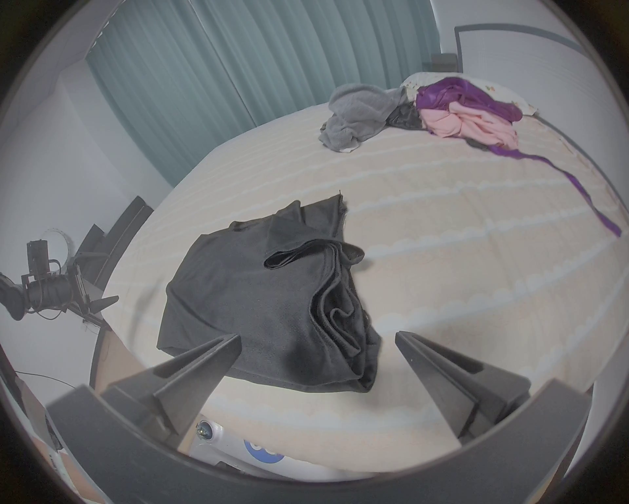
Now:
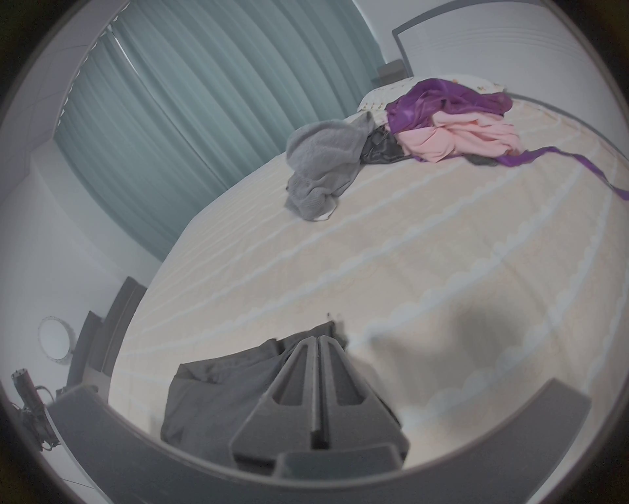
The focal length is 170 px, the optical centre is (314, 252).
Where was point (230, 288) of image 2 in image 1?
[262, 186]
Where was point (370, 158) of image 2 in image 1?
[394, 122]
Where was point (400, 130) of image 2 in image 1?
[422, 107]
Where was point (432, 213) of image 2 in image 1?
[423, 160]
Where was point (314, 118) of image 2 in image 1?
[358, 81]
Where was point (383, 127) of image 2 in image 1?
[412, 103]
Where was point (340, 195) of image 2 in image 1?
[363, 141]
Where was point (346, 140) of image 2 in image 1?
[379, 103]
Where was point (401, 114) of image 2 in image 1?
[427, 96]
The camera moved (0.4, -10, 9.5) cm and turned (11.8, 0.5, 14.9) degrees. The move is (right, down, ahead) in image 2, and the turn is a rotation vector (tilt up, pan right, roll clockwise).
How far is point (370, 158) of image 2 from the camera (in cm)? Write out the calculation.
Same point in image 1: (394, 122)
Lens distortion: too large to triangulate
Estimated depth ≈ 31.6 cm
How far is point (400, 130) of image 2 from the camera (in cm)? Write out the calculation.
Same point in image 1: (422, 107)
Lens distortion: too large to triangulate
Estimated depth ≈ 25.3 cm
